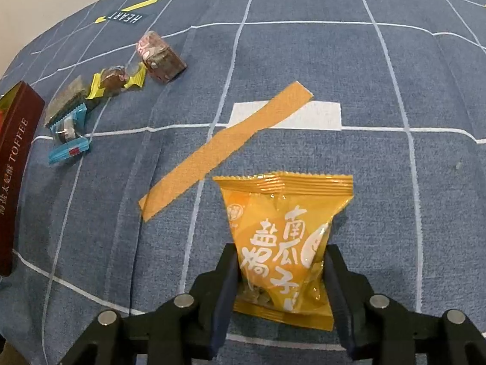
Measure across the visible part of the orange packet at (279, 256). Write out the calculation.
Physical size ≈ 6.1 cm
Edges: (277, 310), (284, 172)
Apparent size = √((284 - 277)² + (310 - 172)²) = 138 px
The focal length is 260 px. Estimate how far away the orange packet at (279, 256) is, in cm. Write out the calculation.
Depth = focal length · physical size / apparent size = 260 · 6.1 / 138 = 11.5 cm
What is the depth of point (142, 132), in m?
0.18
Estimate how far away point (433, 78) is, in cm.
16.7
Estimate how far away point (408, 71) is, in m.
0.17
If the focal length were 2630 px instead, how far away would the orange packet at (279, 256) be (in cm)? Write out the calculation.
Depth = focal length · physical size / apparent size = 2630 · 6.1 / 138 = 116.3 cm
